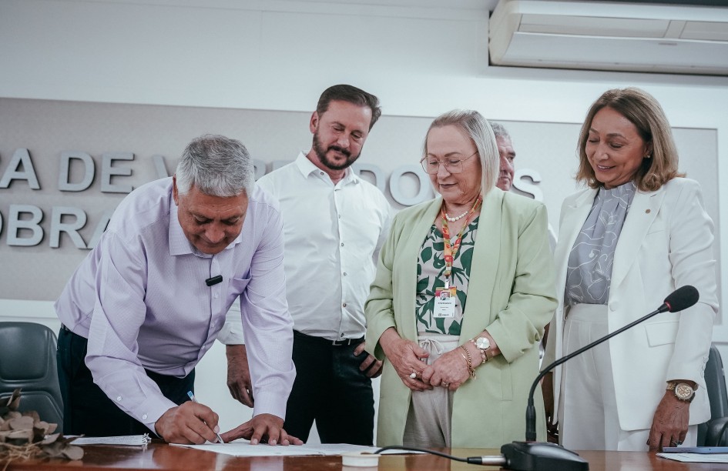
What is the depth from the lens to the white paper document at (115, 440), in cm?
169.3
